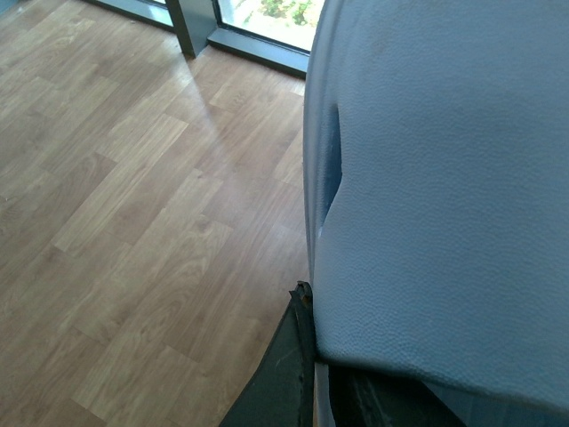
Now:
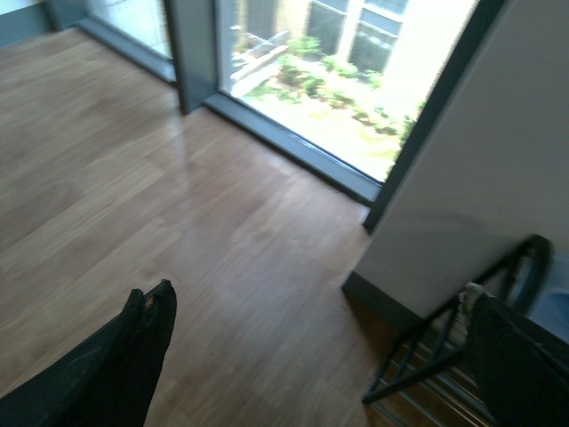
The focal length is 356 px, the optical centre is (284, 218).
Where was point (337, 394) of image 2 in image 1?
hidden
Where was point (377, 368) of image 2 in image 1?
hidden
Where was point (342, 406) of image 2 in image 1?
hidden
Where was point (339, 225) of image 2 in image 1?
hidden
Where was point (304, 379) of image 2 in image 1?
hidden
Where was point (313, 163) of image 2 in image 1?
hidden
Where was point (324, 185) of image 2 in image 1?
hidden
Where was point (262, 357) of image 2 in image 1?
hidden
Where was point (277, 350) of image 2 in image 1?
hidden
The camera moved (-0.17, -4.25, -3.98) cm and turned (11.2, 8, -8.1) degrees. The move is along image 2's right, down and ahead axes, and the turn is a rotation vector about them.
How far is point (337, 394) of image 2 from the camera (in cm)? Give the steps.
Same point in image 1: hidden, so can't triangulate
Estimated depth ≈ 76.5 cm
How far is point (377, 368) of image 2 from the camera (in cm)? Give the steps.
Same point in image 1: hidden, so can't triangulate
Estimated depth ≈ 81.4 cm
